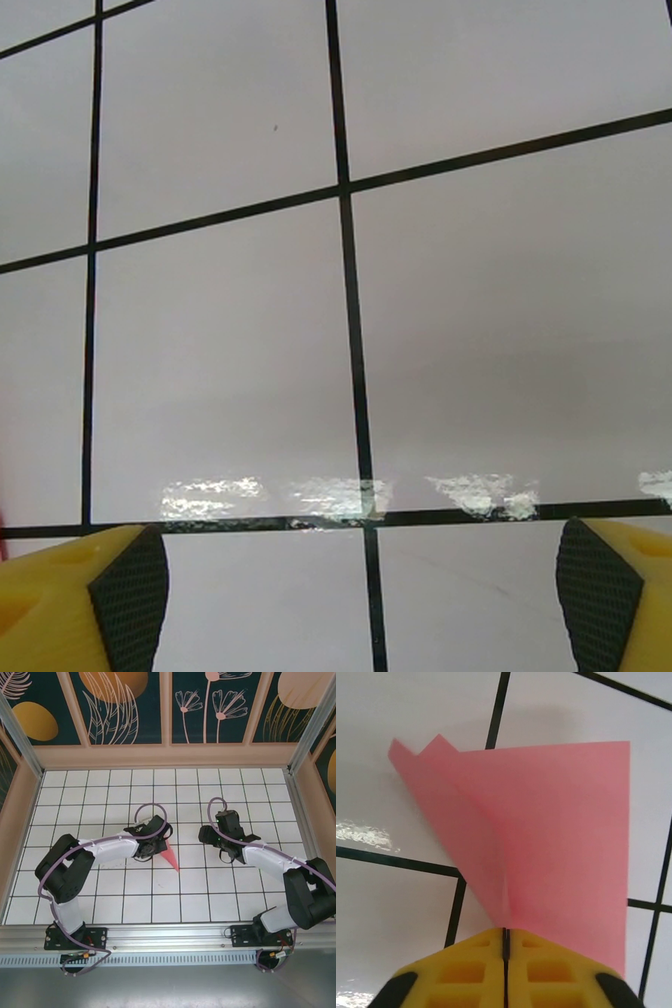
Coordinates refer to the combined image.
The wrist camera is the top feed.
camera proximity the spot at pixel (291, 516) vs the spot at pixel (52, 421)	spot at pixel (291, 516)
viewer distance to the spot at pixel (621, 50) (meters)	0.16
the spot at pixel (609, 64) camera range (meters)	0.16
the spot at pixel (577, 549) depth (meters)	0.08
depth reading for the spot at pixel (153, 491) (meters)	0.19
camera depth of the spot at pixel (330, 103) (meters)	0.19
